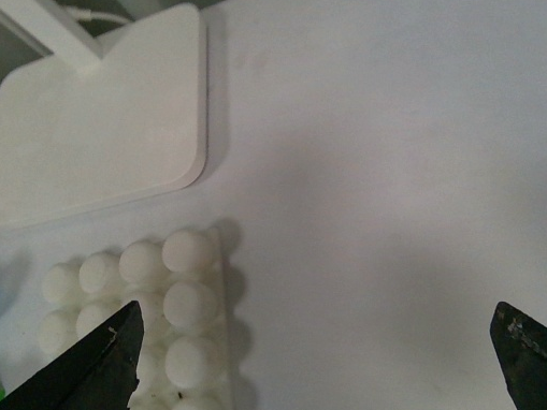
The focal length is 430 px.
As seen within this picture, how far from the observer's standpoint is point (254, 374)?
22.5cm

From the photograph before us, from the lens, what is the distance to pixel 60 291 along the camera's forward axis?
0.877 feet

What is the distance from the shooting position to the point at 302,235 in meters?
0.247

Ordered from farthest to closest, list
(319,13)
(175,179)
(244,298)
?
(319,13) → (175,179) → (244,298)

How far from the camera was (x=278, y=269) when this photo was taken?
0.244 meters

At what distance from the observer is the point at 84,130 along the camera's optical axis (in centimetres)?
32.7

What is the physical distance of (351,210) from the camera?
242mm

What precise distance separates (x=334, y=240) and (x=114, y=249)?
153 millimetres

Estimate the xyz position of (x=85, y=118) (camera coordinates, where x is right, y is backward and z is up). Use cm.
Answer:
(-14.6, -33.1, 6.7)

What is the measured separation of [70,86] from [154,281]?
0.202 meters

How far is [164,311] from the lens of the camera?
0.766ft

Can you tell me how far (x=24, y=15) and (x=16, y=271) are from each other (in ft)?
0.599

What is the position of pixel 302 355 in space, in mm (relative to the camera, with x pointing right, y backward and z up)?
(15, -221, -79)

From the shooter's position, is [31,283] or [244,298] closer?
[244,298]

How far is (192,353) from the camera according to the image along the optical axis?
0.719ft

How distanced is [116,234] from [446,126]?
0.732 feet

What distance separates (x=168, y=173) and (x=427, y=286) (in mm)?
172

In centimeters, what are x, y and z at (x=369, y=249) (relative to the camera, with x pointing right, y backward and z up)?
(5.1, -23.0, -2.4)

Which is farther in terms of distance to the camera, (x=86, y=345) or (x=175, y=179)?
(x=175, y=179)

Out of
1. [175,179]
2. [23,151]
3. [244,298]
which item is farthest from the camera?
[23,151]

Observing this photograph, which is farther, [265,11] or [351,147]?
[265,11]

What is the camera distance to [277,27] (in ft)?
1.043

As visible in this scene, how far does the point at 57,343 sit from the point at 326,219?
6.99 inches
